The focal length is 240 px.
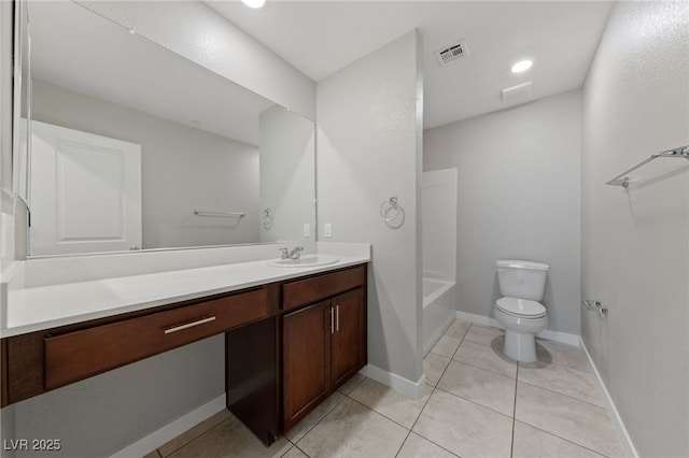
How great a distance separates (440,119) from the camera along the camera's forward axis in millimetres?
2760

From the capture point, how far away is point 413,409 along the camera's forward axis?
147cm

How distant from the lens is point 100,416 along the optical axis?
105 centimetres

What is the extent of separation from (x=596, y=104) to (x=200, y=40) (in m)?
2.62

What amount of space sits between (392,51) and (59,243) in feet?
6.81

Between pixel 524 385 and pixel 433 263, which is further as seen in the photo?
pixel 433 263

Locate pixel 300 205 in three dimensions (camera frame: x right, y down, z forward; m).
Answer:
(-0.36, -0.19, 2.00)

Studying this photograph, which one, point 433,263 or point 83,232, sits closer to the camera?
point 83,232

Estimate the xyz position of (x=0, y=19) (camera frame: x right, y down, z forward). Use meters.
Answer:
(-0.86, -0.52, 0.60)

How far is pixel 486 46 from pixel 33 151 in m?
2.52

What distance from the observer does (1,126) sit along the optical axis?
583 mm

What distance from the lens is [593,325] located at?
1.75m

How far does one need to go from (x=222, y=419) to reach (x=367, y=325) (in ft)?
3.40

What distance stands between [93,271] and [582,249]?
336cm

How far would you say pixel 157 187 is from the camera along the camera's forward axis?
1259 millimetres

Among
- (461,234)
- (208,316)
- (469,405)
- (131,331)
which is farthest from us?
(461,234)

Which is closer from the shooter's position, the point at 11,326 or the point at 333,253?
the point at 11,326

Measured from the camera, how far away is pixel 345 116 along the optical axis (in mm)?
1872

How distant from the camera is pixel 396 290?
1655 mm

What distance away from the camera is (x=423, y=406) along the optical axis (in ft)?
4.87

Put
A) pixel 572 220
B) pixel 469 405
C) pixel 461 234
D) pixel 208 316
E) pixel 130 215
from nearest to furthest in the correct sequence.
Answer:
pixel 208 316 < pixel 130 215 < pixel 469 405 < pixel 572 220 < pixel 461 234

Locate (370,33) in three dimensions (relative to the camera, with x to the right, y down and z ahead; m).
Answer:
(0.17, -1.28, 1.57)

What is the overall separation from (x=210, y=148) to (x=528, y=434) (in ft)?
7.85
